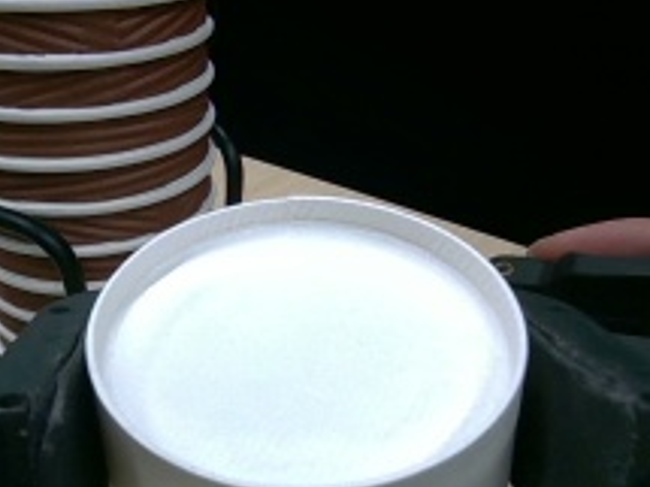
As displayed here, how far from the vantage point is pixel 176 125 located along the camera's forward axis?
7.68 inches

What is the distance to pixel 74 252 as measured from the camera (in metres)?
0.183

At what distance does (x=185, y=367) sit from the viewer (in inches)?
3.27

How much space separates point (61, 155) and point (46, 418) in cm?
12.5

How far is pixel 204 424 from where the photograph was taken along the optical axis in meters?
0.076

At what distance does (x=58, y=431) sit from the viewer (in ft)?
0.235

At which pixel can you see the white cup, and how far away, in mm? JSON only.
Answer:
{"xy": [306, 364], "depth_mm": 84}

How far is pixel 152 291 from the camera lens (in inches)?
3.68

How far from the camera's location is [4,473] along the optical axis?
0.065m

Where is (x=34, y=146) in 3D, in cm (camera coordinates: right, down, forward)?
(-8.1, -2.7, 17.7)

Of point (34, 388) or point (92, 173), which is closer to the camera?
point (34, 388)

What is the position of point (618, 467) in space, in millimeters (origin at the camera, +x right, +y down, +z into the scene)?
(31, 24, 72)

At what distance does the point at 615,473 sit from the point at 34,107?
0.160m

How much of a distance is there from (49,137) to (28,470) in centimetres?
13.1

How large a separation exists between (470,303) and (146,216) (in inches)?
5.11

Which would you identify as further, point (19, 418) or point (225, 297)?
point (225, 297)

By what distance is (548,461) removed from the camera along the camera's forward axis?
0.084 m

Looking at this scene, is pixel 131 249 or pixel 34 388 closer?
pixel 34 388
